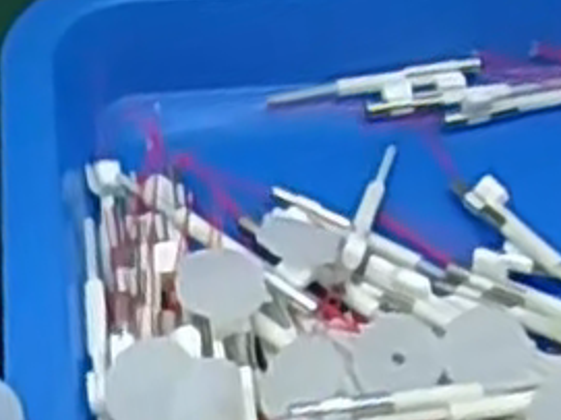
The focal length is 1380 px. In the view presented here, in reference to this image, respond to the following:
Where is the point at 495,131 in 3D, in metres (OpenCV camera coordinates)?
(0.062, -0.023, 0.396)

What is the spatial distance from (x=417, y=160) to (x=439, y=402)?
0.330 ft

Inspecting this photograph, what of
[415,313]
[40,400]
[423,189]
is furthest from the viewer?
[423,189]

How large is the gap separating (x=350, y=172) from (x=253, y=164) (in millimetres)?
27

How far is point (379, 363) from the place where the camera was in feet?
1.04

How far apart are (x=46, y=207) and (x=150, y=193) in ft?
0.10

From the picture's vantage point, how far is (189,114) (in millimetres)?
392

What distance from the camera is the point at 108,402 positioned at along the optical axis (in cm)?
30.4

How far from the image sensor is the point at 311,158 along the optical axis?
0.39m

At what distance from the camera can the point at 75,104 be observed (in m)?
0.38

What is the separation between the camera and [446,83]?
40.3 cm

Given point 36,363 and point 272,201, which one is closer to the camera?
point 36,363

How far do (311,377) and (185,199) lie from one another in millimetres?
66

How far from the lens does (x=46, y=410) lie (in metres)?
0.30

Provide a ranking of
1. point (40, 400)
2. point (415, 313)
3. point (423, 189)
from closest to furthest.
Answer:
point (40, 400)
point (415, 313)
point (423, 189)

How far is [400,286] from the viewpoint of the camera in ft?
1.14

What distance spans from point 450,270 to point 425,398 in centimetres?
5.7

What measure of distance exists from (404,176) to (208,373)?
0.10 metres

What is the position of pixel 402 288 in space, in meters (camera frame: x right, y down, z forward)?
(0.031, 0.020, 0.346)

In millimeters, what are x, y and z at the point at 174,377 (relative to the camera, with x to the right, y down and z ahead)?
(-23, 36, 303)

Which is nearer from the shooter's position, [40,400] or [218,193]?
[40,400]

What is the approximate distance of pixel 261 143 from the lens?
389 millimetres

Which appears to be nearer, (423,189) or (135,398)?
(135,398)
